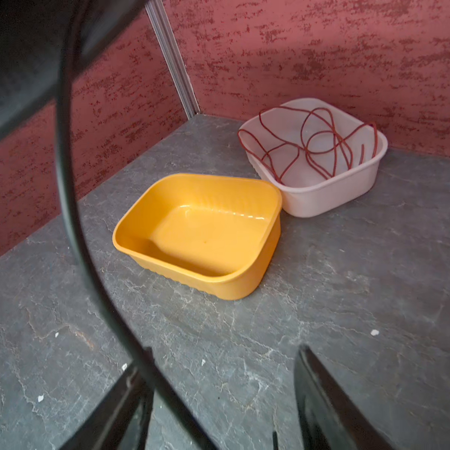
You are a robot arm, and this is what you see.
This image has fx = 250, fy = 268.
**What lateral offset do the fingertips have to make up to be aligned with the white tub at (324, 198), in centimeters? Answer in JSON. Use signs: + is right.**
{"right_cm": 14.3}

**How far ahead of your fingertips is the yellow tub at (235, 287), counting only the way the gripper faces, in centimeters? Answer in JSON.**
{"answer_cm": 16.2}

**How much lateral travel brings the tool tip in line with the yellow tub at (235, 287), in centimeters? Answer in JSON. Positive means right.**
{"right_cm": 2.0}

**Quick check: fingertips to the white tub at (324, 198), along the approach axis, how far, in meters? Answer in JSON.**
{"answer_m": 0.251}

